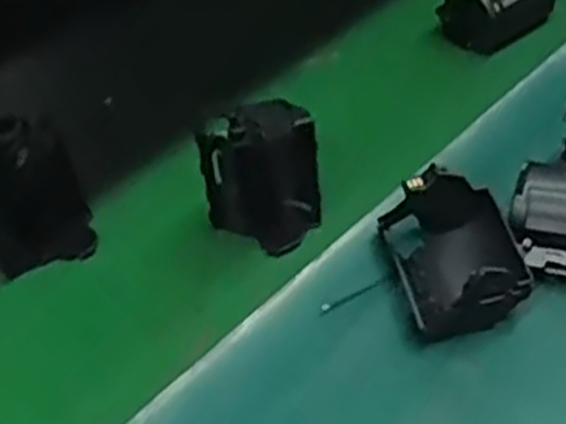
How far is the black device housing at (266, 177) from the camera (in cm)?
45.7
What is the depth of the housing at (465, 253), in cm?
42.3
